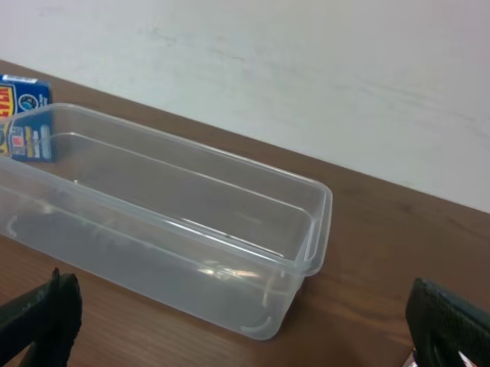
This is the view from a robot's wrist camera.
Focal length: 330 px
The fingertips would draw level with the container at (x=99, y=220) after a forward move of fifteen centimetres.
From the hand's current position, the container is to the left.
